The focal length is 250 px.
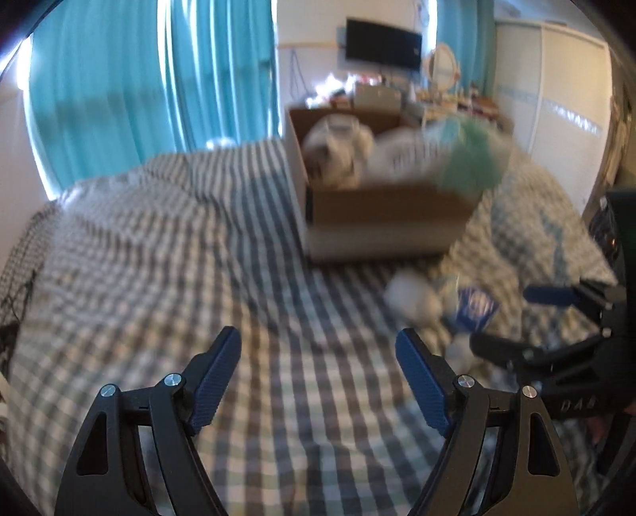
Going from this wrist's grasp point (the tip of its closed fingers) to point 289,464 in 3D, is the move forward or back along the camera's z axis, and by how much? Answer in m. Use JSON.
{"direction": "back", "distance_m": 0.027}

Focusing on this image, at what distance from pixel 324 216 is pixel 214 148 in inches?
16.85

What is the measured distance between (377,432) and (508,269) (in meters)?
0.249

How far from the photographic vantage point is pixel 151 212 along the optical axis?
0.851 ft

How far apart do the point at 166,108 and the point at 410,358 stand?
219.2cm

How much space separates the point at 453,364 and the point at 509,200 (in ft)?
0.976

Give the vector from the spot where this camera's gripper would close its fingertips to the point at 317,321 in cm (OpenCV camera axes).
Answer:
(0.2, 1.3, 8.1)

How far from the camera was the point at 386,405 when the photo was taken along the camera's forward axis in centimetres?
15.7

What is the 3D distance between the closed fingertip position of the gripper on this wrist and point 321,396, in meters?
0.067

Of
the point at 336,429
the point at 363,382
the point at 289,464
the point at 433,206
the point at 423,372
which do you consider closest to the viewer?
the point at 423,372

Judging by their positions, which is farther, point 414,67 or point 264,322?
point 414,67

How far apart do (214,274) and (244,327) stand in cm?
6.6

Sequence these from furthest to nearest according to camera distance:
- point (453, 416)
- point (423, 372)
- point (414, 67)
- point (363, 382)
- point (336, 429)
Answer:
point (414, 67) → point (363, 382) → point (336, 429) → point (423, 372) → point (453, 416)

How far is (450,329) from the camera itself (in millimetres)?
201

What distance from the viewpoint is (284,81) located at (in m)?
1.589

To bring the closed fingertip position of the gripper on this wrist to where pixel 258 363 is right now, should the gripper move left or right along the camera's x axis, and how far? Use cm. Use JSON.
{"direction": "left", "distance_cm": 4.5}

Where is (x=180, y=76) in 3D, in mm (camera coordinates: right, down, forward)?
(-1124, -1585, 1340)

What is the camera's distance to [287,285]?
24.5cm

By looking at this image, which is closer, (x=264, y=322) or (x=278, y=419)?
(x=278, y=419)

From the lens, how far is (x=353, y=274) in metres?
0.255

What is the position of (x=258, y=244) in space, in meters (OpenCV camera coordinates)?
(-0.065, -0.025, 0.271)

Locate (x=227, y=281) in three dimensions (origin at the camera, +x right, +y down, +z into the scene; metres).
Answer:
(-0.086, 0.014, 0.230)

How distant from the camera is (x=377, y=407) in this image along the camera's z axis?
15.5 centimetres

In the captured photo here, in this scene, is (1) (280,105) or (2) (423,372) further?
(1) (280,105)

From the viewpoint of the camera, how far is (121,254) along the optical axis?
8.10 inches

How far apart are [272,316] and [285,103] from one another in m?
2.090

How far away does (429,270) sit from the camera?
261 millimetres
